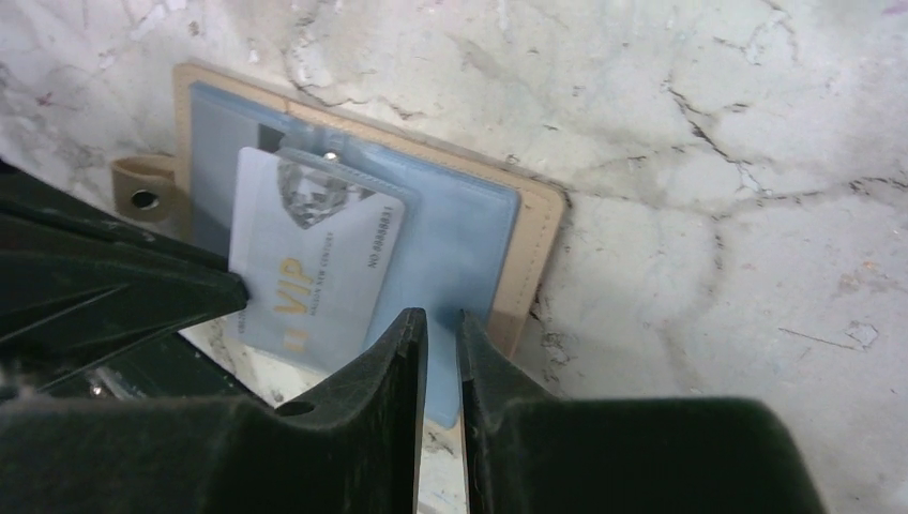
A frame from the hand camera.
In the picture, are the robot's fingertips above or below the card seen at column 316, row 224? In the picture, the robot's fingertips are below the card seen at column 316, row 224.
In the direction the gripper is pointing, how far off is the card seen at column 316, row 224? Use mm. Around 28 mm to go.
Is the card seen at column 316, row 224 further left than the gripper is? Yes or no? Yes.
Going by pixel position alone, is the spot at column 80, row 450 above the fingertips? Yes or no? No.
